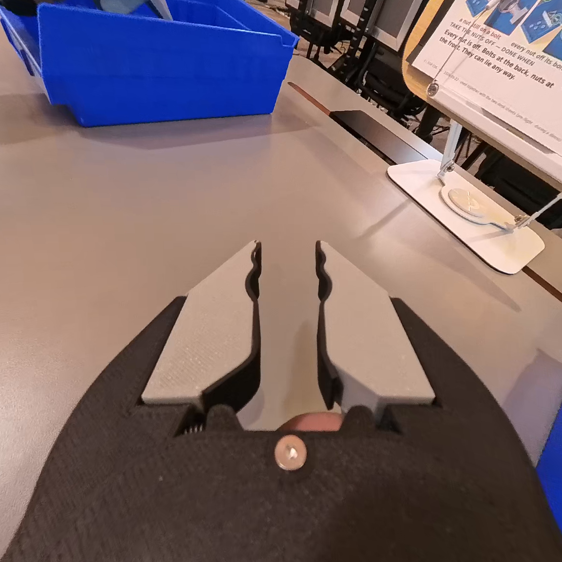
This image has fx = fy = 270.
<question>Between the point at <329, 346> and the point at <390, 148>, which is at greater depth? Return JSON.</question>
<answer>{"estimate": "point at <390, 148>"}</answer>
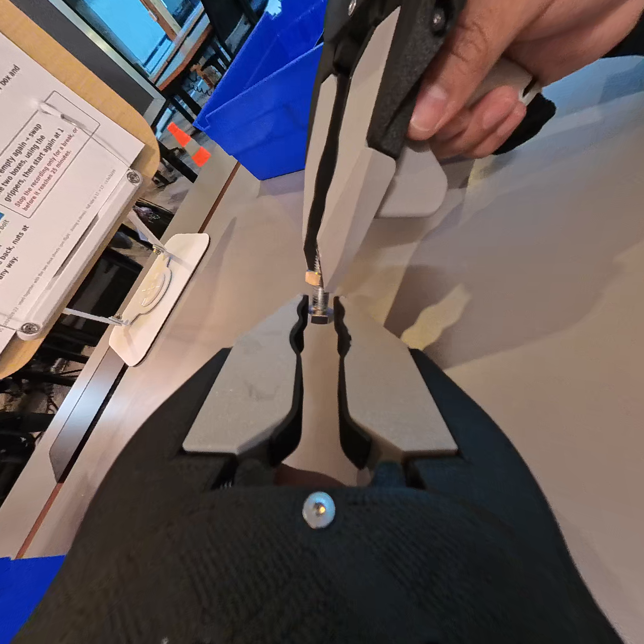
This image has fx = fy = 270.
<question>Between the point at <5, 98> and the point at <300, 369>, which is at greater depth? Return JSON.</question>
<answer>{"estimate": "point at <5, 98>"}</answer>
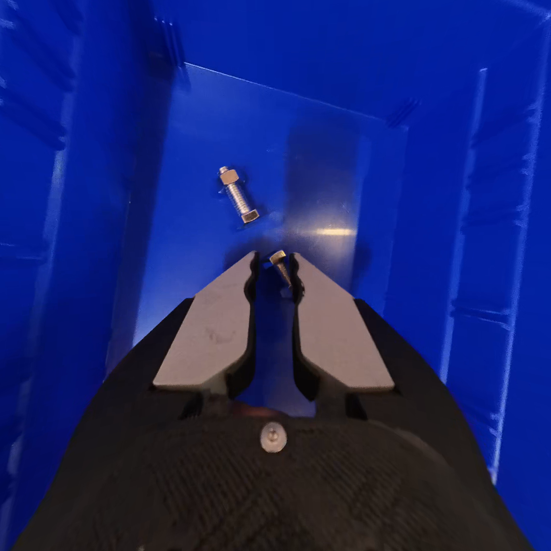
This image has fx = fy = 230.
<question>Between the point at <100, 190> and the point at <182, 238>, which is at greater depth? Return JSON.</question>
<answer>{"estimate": "point at <182, 238>"}</answer>
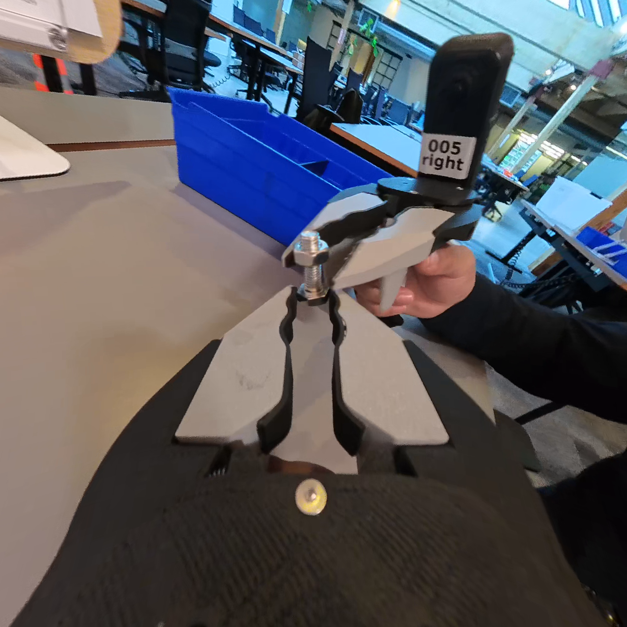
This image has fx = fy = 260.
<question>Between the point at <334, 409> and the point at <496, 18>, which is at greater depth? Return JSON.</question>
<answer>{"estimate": "point at <496, 18>"}</answer>
